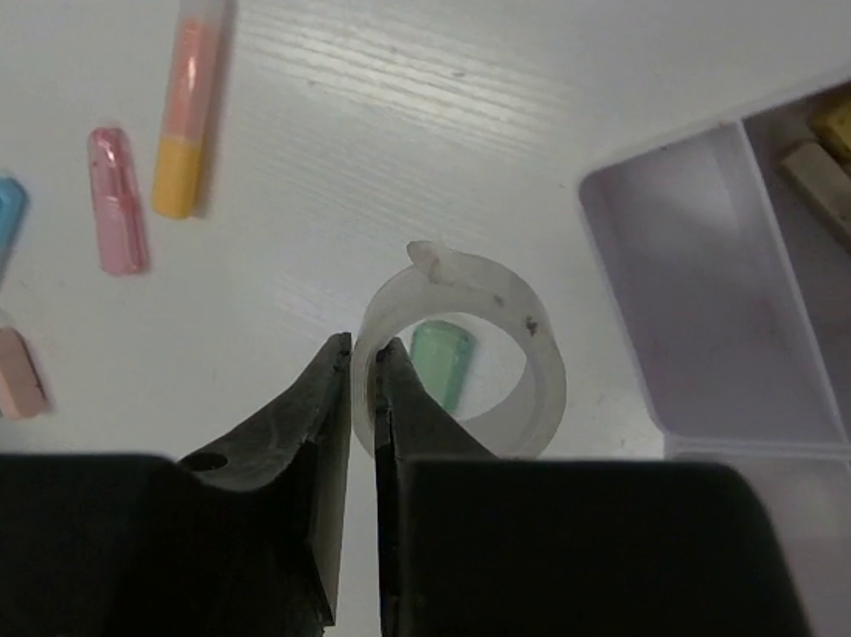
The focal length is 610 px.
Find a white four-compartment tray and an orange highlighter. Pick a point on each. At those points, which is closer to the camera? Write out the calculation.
White four-compartment tray: at (745, 306), depth ≈ 24.2 cm
Orange highlighter: at (201, 5), depth ≈ 29.2 cm
Compare the depths: 24.2 < 29.2
Closer: white four-compartment tray
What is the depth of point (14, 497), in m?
0.033
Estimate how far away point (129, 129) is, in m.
0.338
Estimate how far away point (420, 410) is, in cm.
9.4
